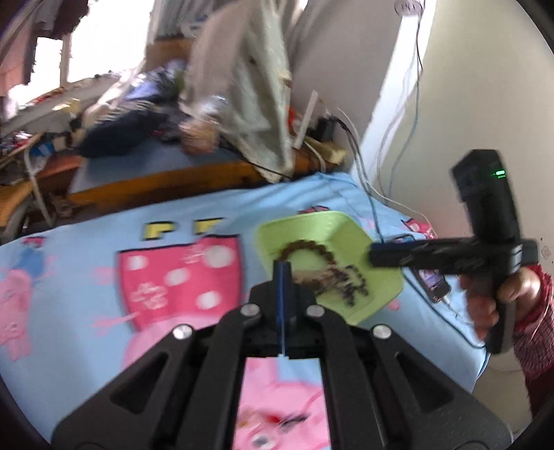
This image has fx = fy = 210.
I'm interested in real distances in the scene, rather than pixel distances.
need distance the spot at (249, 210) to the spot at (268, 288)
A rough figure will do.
approximately 30 cm
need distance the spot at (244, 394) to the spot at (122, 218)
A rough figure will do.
approximately 33 cm
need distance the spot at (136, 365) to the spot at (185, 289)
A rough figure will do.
approximately 21 cm
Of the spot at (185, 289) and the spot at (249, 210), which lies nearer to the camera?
the spot at (185, 289)
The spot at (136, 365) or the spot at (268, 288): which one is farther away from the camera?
the spot at (268, 288)
